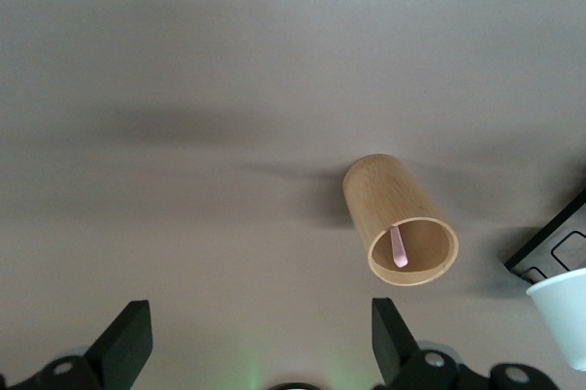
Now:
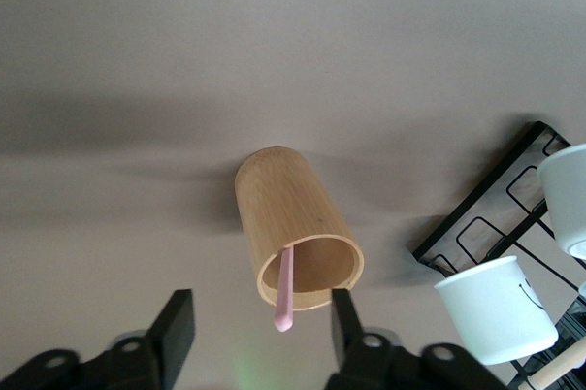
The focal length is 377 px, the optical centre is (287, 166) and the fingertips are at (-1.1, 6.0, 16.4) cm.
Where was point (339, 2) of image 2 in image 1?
[437, 34]
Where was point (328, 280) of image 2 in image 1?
[425, 263]
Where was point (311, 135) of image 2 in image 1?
[410, 145]
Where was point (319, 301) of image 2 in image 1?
[418, 280]
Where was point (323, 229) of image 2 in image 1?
[424, 214]
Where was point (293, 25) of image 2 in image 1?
[396, 54]
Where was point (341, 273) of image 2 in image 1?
[437, 256]
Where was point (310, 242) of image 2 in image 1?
[414, 223]
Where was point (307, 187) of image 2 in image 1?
[408, 184]
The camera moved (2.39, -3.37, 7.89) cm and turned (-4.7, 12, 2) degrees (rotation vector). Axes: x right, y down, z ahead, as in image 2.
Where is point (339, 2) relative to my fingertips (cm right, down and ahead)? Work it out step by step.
In image 1: (437, 34)
Lens distortion: small, but the parallax is too slight for a reliable depth
Depth ≈ 30.2 cm
Right of the camera ≈ 4.2 cm
Down from the camera ≈ -13.3 cm
From the fingertips = (right, down, depth) − fingertips = (4.2, -13.3, 30.2) − (-1.1, 6.0, 16.4) = (5.3, -19.3, 13.8) cm
Is that point where the fingertips would close? no
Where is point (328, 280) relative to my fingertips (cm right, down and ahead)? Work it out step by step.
In image 1: (425, 263)
Lens distortion: small
With the camera's turn undone = (425, 263) rotated by (4.7, -12, -2) degrees = (342, 223)
Disparity in y = 223 − 280 = -57 px
Pixels from centre = 223 − 166 = 57 px
Depth = (focal length × move down − pixels from centre × move ahead) / disparity = (377 × (-3.37) − 57 × 7.89) / (-57) = (-1270.49 − 449.73) / (-57) = -1720.22 / (-57) = 30.2 cm
Right of the camera = (x − centre x) × depth / focal length = (328 − 287) × 30.2 / 377 = 3.3 cm
Down from the camera = (y − centre y) × depth / focal length = (280 − 166) × 30.2 / 377 = 9.1 cm
From the fingertips = (right, down, depth) − fingertips = (3.3, 9.1, 30.2) − (-1.1, 6.0, 16.4) = (4.4, 3.1, 13.8) cm
Is that point where the fingertips would close? no
